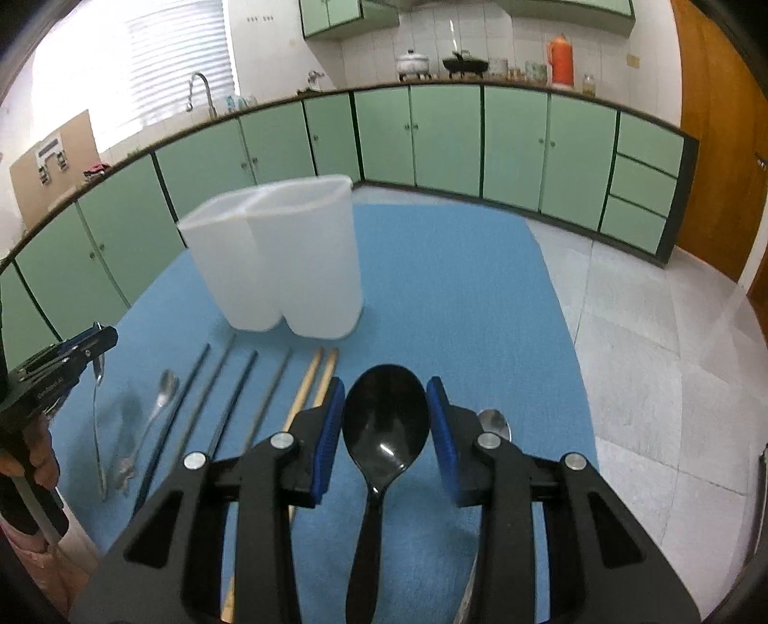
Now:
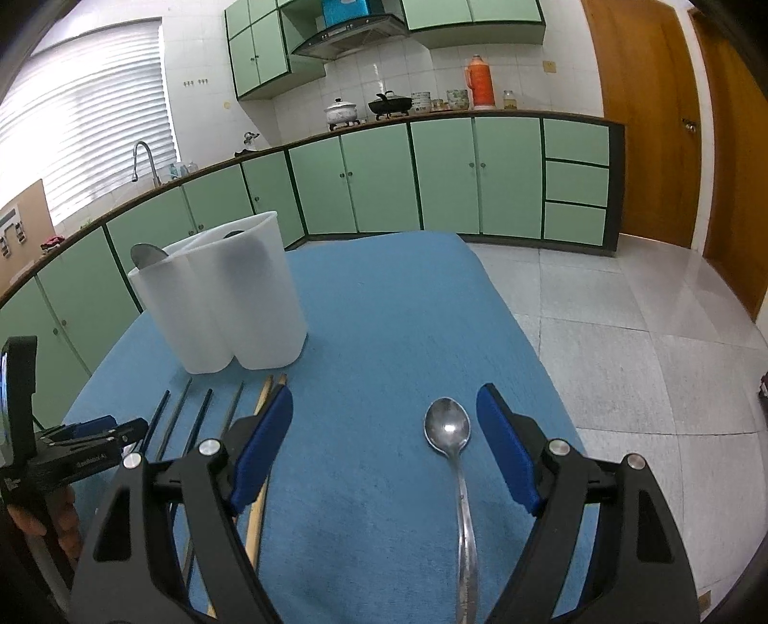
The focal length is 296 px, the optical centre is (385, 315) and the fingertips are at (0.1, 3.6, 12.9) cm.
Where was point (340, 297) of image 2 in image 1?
[399, 271]
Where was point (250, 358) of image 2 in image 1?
[301, 324]
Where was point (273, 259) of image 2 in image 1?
[340, 232]
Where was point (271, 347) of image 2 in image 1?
[324, 317]
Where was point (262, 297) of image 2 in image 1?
[323, 267]
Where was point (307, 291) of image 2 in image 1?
[365, 257]
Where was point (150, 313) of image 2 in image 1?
[196, 256]
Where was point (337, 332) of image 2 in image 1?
[392, 308]
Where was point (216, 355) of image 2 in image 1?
[264, 315]
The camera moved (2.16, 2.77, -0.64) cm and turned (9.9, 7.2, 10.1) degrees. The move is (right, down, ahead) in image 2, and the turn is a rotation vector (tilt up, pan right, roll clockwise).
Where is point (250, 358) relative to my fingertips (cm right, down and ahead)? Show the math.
Same point in image 1: (301, 324)
Lens distortion: small
Without the rotation = (301, 324) rotated by (-9.9, -7.2, -10.1) degrees = (264, 397)
Disparity in y = 397 − 358 = 39 px
Pixels from centre = 397 − 315 = 82 px
Depth = (focal length × move down − pixels from centre × move ahead) ÷ disparity = (296 × 2.77 − 82 × (-0.64)) ÷ 39 = (819.92 − (-52.48)) ÷ 39 = 872.4 ÷ 39 = 22.4 cm
Right of the camera ≈ -11.1 cm
Down from the camera ≈ 3.6 cm
Offset = (right, down, depth) − fingertips = (-11.1, 3.6, 22.4) − (0.1, 3.6, 12.9) = (-11.2, 0.0, 9.5) cm
Between the fingers? no
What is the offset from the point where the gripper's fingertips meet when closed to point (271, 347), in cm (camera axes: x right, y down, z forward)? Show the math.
Same point in image 1: (324, 317)
Lens distortion: small
Without the rotation = (324, 317) rotated by (-9.9, -7.2, -10.1) degrees = (288, 384)
Disparity in y = 384 − 347 = 37 px
Pixels from centre = 384 − 315 = 69 px
Depth = (focal length × move down − pixels from centre × move ahead) ÷ disparity = (296 × 2.77 − 69 × (-0.64)) ÷ 37 = (819.92 − (-44.16)) ÷ 37 = 864.08 ÷ 37 = 23.4 cm
Right of the camera ≈ -9.6 cm
Down from the camera ≈ 2.7 cm
Offset = (right, down, depth) − fingertips = (-9.6, 2.7, 23.4) − (0.1, 3.6, 12.9) = (-9.7, -0.9, 10.5) cm
Between the fingers? no
